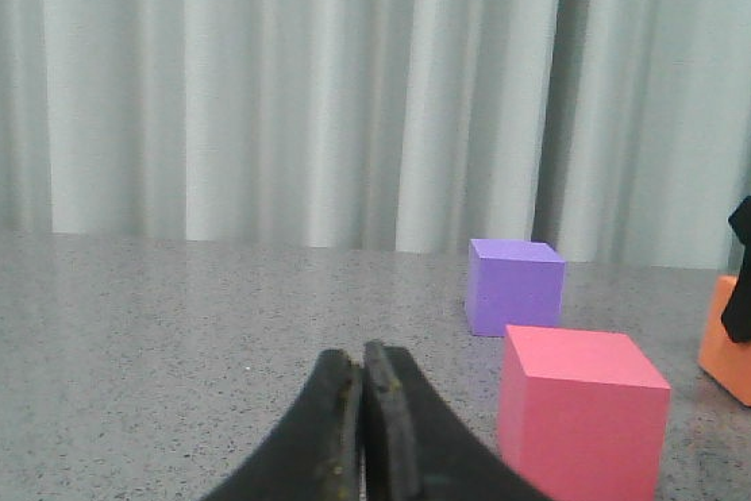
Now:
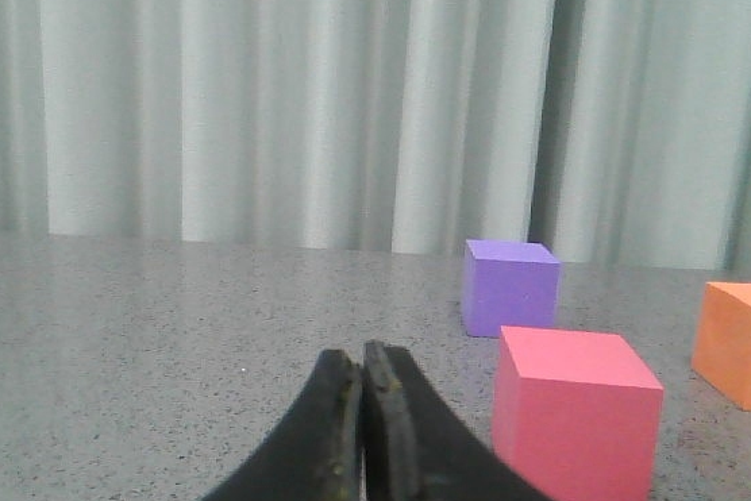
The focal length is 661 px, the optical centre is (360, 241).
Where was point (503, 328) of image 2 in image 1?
[508, 327]
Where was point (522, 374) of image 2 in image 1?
[527, 373]
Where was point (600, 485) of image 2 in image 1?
[607, 485]
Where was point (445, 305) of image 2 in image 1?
[449, 305]
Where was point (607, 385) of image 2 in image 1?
[614, 384]
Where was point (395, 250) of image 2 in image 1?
[398, 249]
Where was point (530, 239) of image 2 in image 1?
[534, 239]
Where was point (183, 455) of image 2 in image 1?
[188, 454]
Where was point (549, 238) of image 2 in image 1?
[552, 237]
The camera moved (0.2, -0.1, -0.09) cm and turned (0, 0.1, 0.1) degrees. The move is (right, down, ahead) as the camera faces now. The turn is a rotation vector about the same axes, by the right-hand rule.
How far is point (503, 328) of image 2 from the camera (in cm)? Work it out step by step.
In image 1: (508, 327)
Lens distortion: small
Without the rotation = (508, 327) rotated by (0, -0.1, -0.1) degrees = (507, 327)
Parallax in x = 507 - 503 = 4 px, too small to triangulate
Depth ≈ 33.6 cm
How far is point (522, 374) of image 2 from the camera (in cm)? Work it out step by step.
In image 1: (527, 373)
Lens distortion: small
Without the rotation = (527, 373) rotated by (0, -0.1, -0.1) degrees = (526, 373)
Parallax in x = 526 - 522 = 4 px, too small to triangulate
Depth ≈ 28.6 cm
